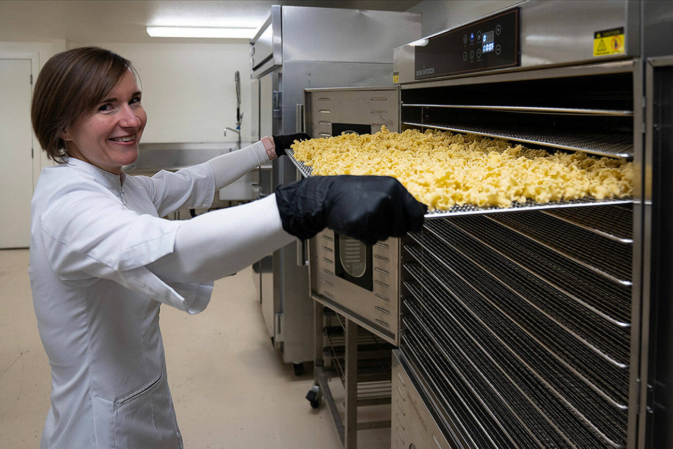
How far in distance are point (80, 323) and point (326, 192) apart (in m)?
0.80

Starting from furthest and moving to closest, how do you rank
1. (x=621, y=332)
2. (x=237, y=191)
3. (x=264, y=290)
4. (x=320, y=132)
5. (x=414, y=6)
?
(x=237, y=191), (x=414, y=6), (x=264, y=290), (x=320, y=132), (x=621, y=332)

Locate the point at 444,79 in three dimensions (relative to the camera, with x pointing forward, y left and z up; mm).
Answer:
(1466, -276, 371)

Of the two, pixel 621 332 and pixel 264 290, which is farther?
pixel 264 290

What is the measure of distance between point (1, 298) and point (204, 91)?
3.13m

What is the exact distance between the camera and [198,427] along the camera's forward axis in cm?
281

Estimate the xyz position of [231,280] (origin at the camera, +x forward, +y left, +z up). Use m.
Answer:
(5.34, 0.98, -0.52)

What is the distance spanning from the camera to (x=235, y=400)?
3078mm

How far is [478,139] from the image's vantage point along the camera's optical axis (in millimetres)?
1641

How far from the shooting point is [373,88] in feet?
7.12

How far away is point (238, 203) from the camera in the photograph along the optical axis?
22.8 feet

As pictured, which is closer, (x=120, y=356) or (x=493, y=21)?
(x=493, y=21)

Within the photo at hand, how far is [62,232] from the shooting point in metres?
1.08

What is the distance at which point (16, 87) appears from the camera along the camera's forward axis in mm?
6168

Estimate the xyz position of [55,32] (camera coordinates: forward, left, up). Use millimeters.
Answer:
(5734, 2818, 1923)

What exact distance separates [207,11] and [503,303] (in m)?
3.99

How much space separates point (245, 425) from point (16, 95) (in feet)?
16.7

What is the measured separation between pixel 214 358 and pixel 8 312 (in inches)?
76.8

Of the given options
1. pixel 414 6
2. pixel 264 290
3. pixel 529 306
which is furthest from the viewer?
pixel 414 6

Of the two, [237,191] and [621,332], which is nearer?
[621,332]

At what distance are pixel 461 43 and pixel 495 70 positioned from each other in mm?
195

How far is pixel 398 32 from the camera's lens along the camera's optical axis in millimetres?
3191

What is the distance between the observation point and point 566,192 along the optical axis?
914 mm
